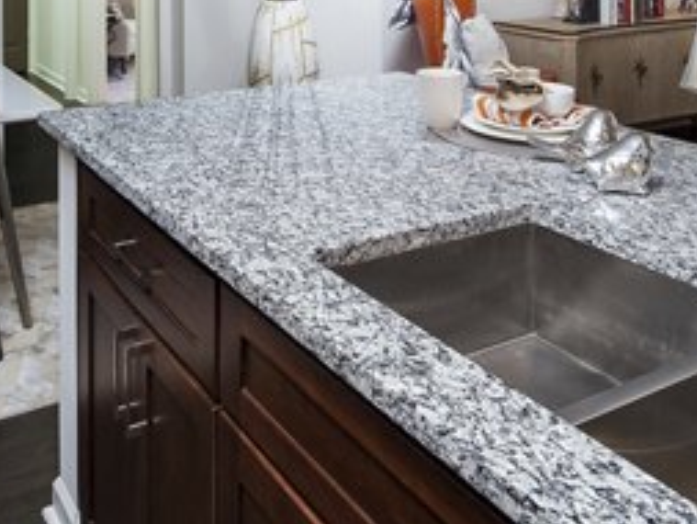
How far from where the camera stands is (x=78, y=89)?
6.55 metres

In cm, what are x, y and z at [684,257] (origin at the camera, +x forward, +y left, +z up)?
(111, -38, 1)

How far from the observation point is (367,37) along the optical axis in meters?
4.54

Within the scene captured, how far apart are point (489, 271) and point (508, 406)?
1.71ft

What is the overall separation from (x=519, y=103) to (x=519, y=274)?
20.2 inches

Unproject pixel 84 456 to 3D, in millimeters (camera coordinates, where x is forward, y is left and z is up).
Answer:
(1673, 489, -356)

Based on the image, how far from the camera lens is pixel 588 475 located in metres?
0.67

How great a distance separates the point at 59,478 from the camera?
6.45 feet

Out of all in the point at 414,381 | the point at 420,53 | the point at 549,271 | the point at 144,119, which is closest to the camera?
the point at 414,381

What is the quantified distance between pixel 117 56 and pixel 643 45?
412cm

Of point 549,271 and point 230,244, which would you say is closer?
point 230,244

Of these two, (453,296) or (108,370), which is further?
(108,370)

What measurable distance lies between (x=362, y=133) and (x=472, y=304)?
571mm

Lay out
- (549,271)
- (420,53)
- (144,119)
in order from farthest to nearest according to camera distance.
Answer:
(420,53)
(144,119)
(549,271)

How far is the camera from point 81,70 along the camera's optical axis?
644cm

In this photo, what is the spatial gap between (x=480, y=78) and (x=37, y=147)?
3962mm

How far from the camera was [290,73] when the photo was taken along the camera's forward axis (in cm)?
385

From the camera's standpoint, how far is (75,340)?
5.50 ft

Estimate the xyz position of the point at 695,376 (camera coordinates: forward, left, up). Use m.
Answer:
(0.91, -0.31, -0.10)

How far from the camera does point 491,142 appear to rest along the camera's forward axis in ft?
5.43

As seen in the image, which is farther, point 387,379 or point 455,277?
point 455,277

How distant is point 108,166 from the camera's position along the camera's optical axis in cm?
140

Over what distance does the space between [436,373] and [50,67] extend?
7.07m
